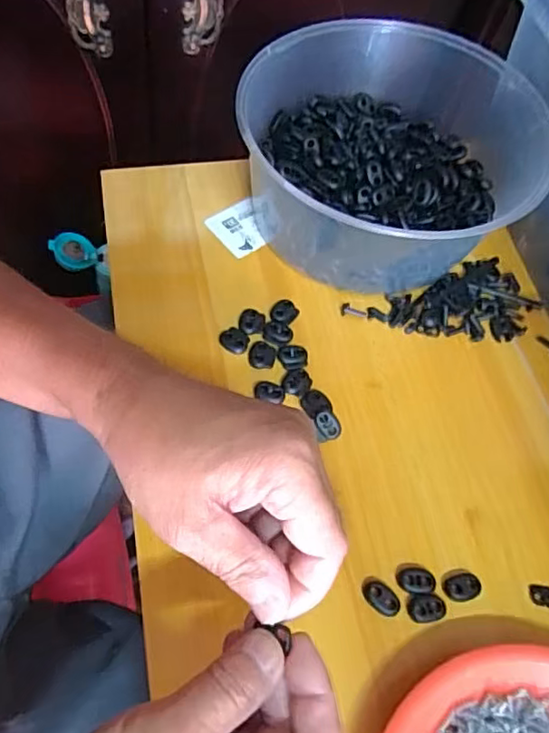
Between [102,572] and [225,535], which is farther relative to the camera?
[102,572]

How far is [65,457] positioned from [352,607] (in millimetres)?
249

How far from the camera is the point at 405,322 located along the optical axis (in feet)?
1.525

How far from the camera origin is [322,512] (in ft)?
0.804

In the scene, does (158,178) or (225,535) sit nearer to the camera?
(225,535)

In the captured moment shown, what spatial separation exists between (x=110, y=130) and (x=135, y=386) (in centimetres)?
54.4

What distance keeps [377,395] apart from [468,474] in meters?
0.079

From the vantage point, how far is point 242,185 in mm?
520

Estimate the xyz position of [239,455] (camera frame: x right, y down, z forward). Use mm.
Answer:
(-16, 36, 237)

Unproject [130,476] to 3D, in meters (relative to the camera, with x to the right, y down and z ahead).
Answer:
(-0.062, 0.047, 0.242)

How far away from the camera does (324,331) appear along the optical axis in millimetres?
449

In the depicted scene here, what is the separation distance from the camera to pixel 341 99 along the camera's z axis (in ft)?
1.729

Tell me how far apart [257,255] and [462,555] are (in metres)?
0.261

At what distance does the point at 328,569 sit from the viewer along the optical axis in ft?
0.830

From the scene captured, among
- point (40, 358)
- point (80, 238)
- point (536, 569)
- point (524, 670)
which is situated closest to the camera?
point (40, 358)

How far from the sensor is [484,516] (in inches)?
15.74

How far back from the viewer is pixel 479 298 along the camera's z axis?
483mm

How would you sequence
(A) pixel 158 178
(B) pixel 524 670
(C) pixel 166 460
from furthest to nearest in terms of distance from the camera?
(A) pixel 158 178
(B) pixel 524 670
(C) pixel 166 460

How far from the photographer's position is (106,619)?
0.445m

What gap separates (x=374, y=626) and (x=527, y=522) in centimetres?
12.6

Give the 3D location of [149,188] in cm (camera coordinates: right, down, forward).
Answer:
(-11.3, -15.6, 49.9)

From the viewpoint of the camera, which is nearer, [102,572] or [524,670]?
[524,670]

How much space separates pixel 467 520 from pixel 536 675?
0.091m
